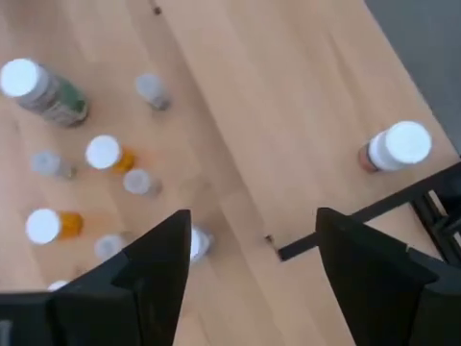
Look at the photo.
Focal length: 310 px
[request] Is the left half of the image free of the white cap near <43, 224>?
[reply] no
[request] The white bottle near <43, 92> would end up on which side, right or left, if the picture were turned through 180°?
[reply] right
